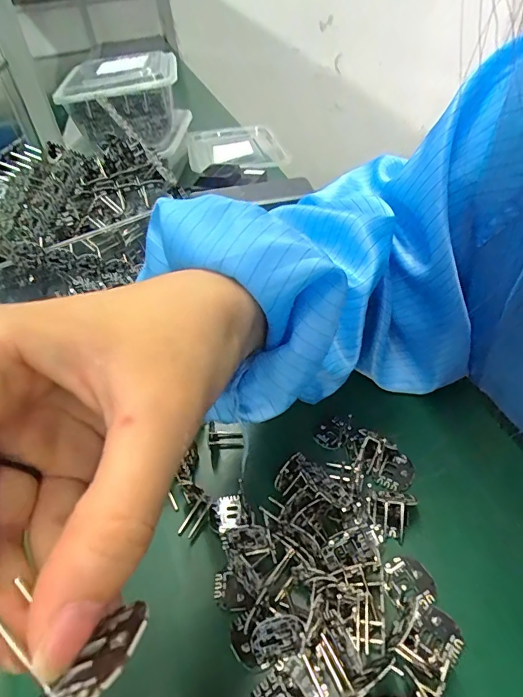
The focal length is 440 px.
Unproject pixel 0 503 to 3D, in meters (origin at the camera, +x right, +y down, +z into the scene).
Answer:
(-0.069, 0.041, 0.118)

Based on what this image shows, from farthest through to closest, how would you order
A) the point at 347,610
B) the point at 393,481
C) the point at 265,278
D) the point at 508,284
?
the point at 393,481
the point at 508,284
the point at 347,610
the point at 265,278

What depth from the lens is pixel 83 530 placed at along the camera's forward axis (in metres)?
0.092

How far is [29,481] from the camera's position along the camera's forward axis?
0.124 metres

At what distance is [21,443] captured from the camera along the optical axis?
0.402 ft

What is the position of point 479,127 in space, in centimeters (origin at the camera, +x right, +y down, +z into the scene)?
(10.7, -10.8, 21.6)

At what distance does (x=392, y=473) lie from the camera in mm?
254

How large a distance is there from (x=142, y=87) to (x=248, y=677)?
592 millimetres

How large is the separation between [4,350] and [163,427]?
4.2cm

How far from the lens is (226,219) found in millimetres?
153

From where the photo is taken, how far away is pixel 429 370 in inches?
11.09

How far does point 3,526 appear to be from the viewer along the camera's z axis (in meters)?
0.115

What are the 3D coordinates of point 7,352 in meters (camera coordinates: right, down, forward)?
(-0.060, 0.001, 0.105)

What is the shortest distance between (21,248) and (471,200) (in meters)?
0.307

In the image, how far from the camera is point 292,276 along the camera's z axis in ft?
0.481

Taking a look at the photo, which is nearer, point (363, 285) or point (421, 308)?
point (363, 285)

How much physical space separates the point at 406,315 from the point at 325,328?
0.128 meters

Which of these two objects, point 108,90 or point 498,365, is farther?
point 108,90

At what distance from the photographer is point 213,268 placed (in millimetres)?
146

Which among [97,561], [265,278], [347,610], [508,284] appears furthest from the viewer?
[508,284]

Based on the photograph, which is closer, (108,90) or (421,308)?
(421,308)

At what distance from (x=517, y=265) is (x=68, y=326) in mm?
206

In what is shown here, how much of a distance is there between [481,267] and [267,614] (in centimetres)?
20.5
